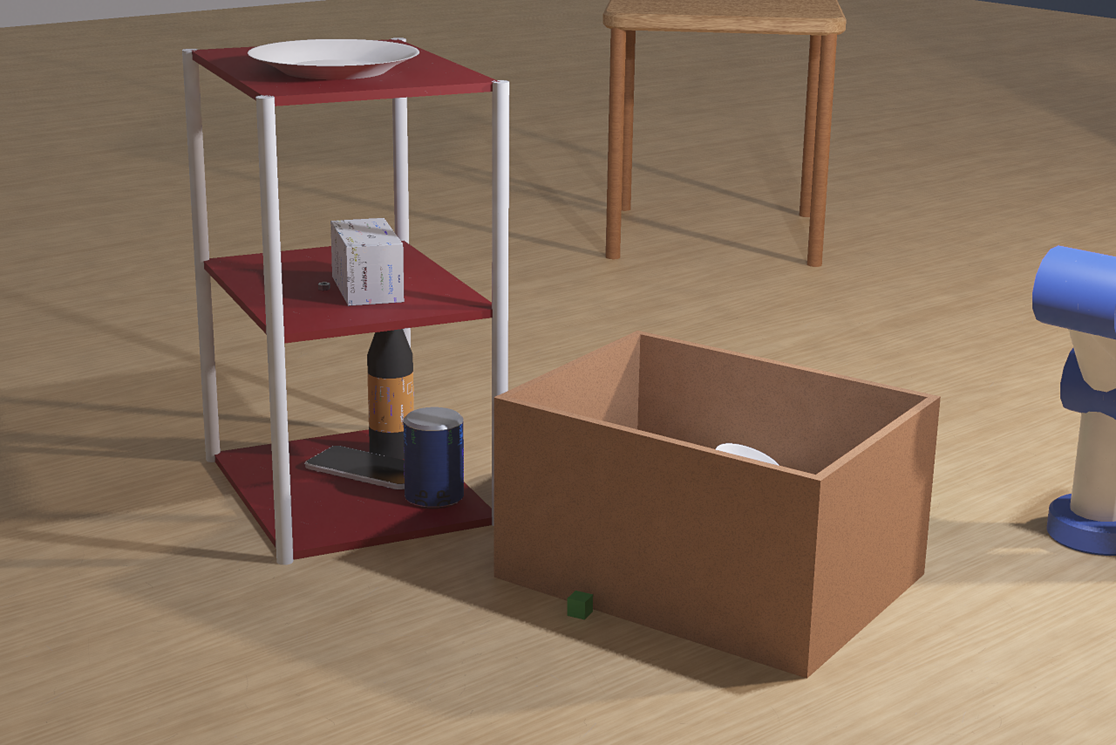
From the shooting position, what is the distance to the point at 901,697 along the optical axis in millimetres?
1745

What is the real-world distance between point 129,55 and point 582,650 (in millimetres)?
4086

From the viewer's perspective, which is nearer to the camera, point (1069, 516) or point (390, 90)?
point (390, 90)

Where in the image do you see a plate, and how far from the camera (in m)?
[333,57], 2.059 m

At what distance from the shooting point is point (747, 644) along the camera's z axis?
181.0cm

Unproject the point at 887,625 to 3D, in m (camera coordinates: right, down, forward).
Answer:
(0.359, 0.276, 1.890)

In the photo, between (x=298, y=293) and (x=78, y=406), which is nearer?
(x=298, y=293)

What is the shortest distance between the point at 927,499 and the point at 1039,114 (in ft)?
9.865

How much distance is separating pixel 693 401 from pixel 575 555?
0.996 feet

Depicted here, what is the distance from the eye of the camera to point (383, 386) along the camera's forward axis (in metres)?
2.257

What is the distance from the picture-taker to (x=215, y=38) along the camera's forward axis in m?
5.801

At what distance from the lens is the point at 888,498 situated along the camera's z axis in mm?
1870

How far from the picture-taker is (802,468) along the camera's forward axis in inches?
80.95

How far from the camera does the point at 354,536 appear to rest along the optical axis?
2064 mm

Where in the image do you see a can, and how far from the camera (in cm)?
(433, 457), 211.7 cm

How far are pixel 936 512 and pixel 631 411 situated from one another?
0.406 meters

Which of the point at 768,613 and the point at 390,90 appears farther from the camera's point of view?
the point at 390,90

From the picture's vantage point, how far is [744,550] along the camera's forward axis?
5.843ft

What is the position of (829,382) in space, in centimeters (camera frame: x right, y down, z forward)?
(31.4, 1.2, 200.4)
